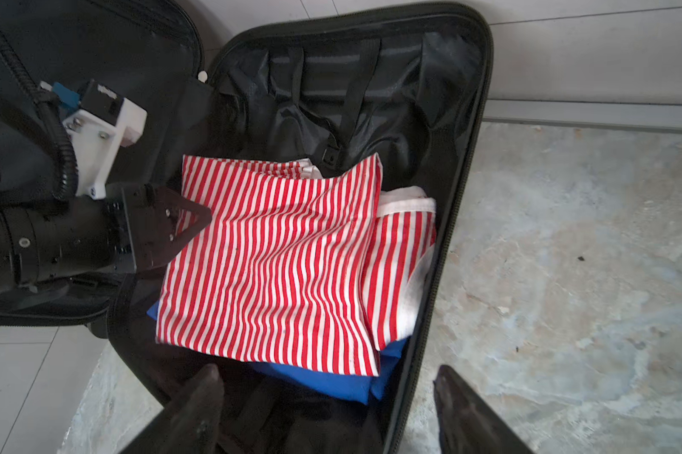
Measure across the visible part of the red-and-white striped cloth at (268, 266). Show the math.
Actual size ~ 20.2 cm
Edge pixels: (267, 361), (270, 162)
Size in the image = sqrt((270 - 267)**2 + (361 - 162)**2) = 199 px
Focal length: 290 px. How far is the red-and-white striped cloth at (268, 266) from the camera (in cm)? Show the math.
Depth = focal length * actual size / size in the image = 290 * 20.2 / 199 = 29.4 cm
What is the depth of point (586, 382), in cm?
21.1
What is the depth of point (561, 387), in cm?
21.7
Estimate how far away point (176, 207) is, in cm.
25.3
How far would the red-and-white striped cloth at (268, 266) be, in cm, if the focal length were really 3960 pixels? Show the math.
Depth = focal length * actual size / size in the image = 3960 * 20.2 / 199 = 402.0 cm
